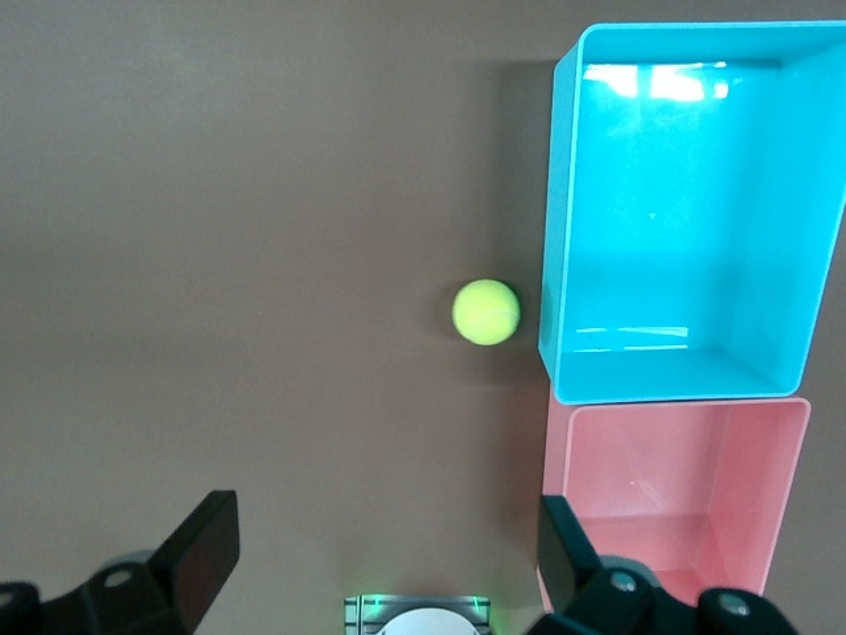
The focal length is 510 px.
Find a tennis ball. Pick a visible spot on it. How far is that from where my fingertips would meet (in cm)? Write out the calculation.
Where the fingertips would meet: pixel (392, 506), depth: about 16.4 cm
Tennis ball: pixel (485, 307), depth: about 50.5 cm
Forward = object depth - fingertip depth = 50.5 - 16.4 = 34.1 cm
Right of the fingertips: about 6.9 cm
Down from the fingertips: about -7.2 cm
Distance = sqrt(forward^2 + right^2 + down^2) = sqrt(34.1^2 + 6.9^2 + (-7.2)^2) = 35.5 cm
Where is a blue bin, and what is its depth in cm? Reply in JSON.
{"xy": [697, 151], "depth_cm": 51.4}
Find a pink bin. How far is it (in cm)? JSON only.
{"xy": [677, 488], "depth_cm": 64.4}
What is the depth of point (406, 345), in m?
0.566
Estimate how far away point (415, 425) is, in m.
0.597
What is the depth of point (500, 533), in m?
0.652
